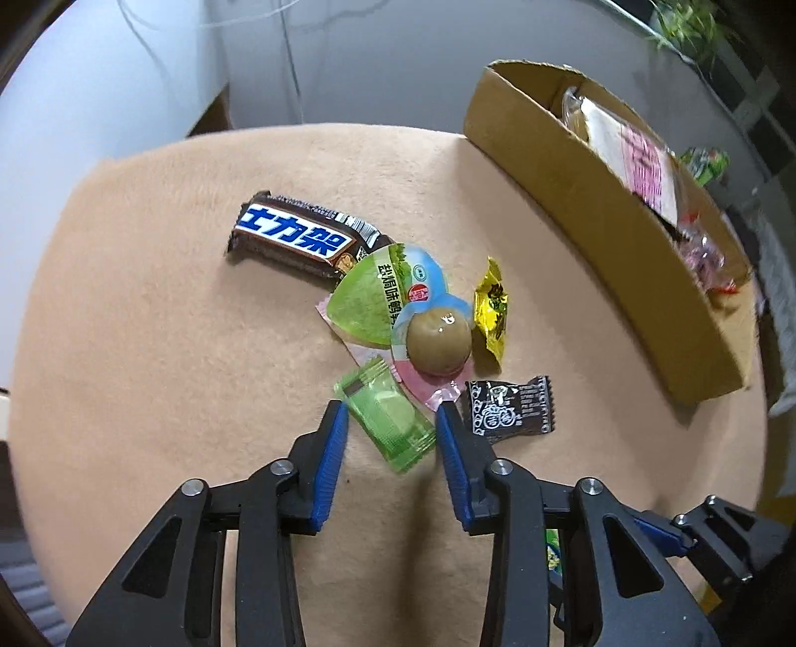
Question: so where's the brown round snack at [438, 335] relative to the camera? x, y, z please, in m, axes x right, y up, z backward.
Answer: (0.018, -0.002, -0.118)

